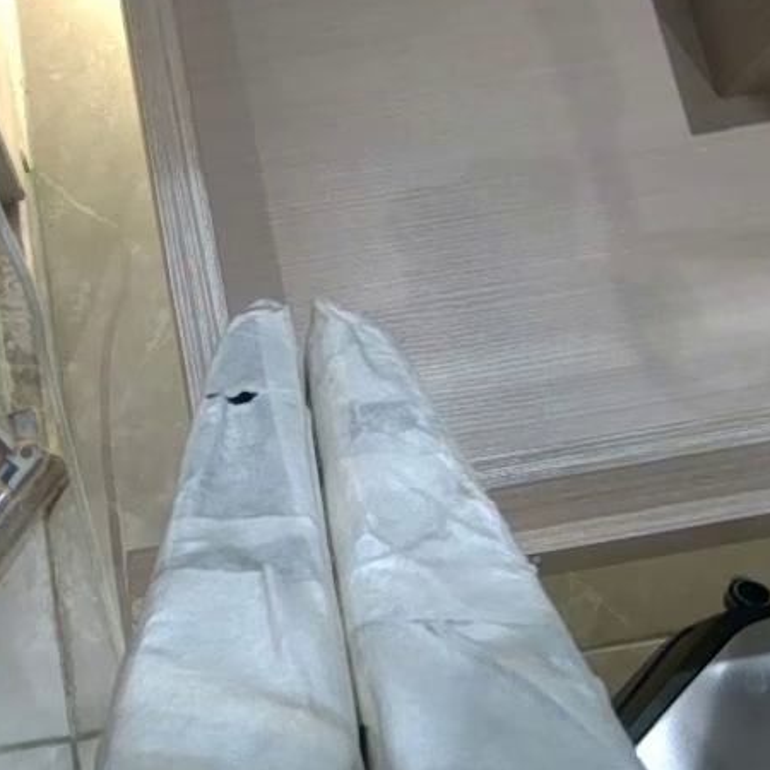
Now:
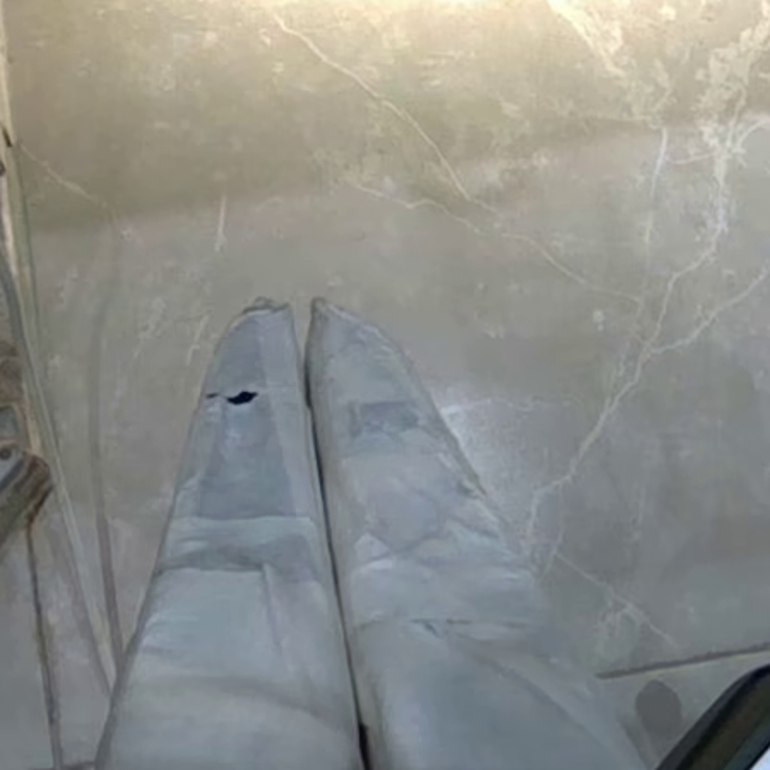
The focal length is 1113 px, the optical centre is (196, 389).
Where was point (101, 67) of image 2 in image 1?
[112, 98]
